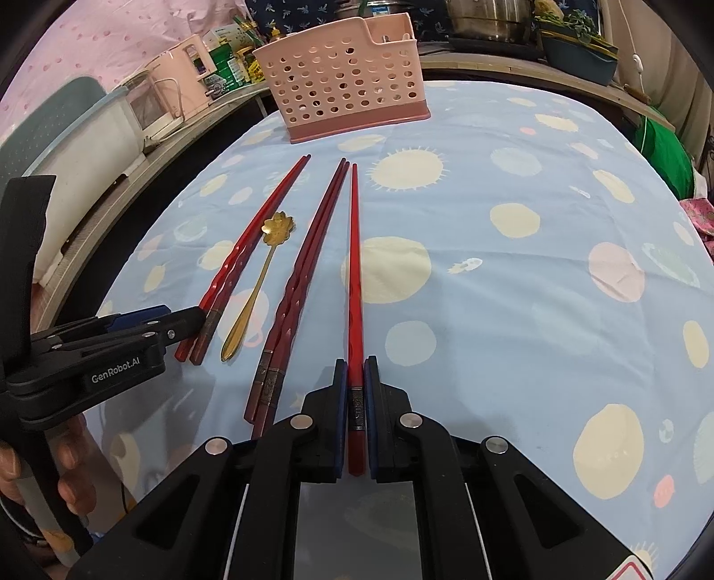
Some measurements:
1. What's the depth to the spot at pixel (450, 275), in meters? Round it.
0.14 m or so.
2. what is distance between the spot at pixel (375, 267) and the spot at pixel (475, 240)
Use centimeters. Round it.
~6 cm
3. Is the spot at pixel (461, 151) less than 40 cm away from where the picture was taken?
yep
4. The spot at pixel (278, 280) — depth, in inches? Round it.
Close to 7 in.
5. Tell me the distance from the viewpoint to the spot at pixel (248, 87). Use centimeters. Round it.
I'd say 53 cm.
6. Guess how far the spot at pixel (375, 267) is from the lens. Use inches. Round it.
It's 6 in away.
